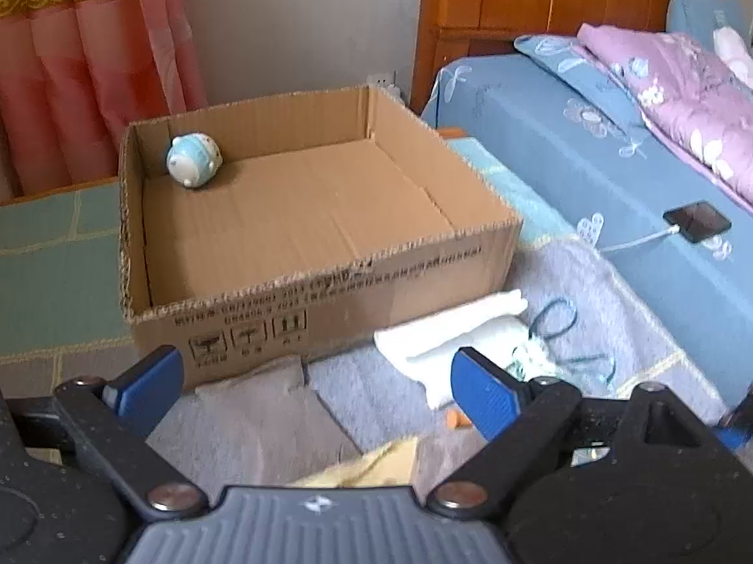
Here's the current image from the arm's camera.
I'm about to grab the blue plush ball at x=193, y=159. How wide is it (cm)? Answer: Approx. 4.9 cm.
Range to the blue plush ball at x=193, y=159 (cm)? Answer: Approx. 41.1 cm.
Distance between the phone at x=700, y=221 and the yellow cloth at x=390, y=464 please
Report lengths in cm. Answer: Approx. 71.3 cm.
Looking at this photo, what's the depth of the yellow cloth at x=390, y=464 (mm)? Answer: Approx. 247 mm.
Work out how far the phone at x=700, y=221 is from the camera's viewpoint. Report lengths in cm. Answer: Approx. 62.1 cm.
